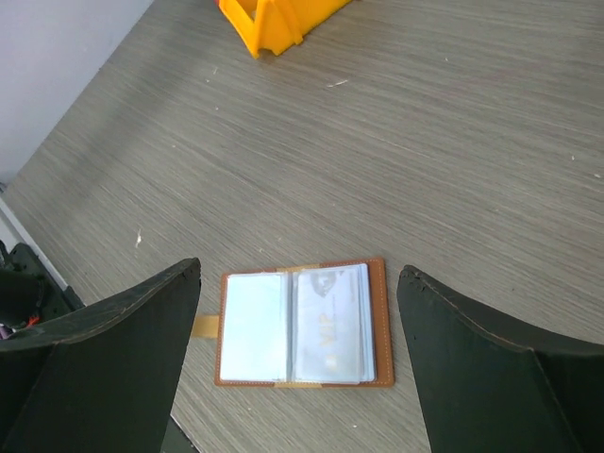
Q: Which object has the greater depth, pixel (64, 252) or pixel (410, 276)?
A: It would be pixel (64, 252).
Q: Which object has the greater depth, pixel (447, 327) or pixel (67, 90)?
A: It would be pixel (67, 90).
Q: Which object has the greater depth, pixel (372, 123) or pixel (20, 51)?
A: It would be pixel (20, 51).
Q: What distance separates pixel (259, 296) from the camera? Give it in mm.
A: Pixel (259, 296) sits about 338 millimetres away.
